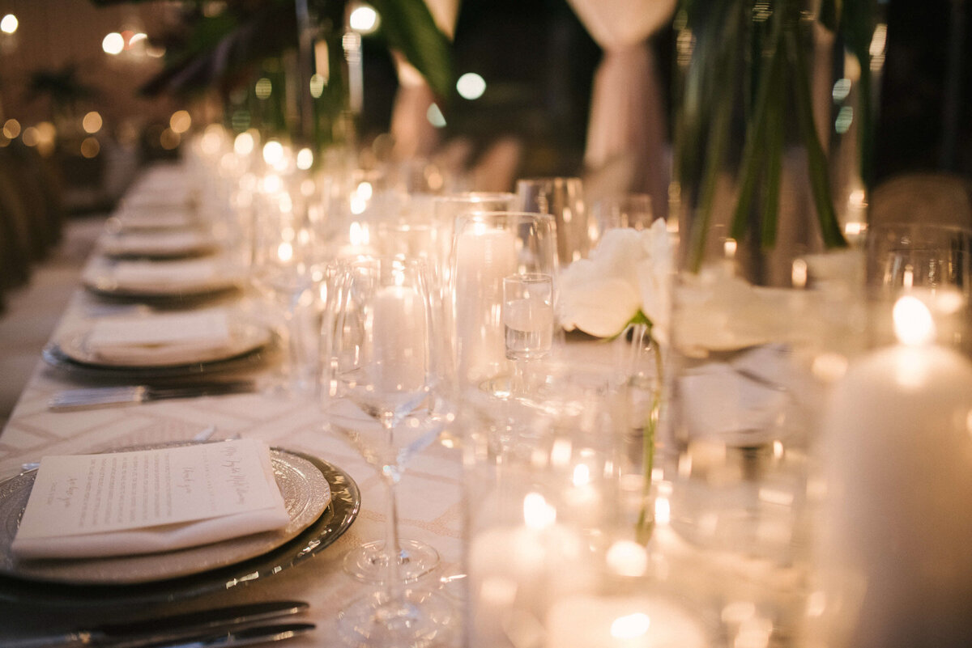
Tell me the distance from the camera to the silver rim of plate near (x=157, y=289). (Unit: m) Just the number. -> 1.989
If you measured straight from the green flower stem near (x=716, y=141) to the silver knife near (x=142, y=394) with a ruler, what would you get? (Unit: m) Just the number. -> 0.745
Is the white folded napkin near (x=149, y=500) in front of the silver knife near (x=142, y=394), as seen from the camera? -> Yes.
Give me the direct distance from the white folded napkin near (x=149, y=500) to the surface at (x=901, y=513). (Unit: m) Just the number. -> 0.624
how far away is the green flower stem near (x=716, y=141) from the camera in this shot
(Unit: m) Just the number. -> 1.143
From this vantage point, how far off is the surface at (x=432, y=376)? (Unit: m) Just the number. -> 1.030
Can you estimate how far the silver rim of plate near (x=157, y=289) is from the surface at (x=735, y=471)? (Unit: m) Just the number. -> 1.229
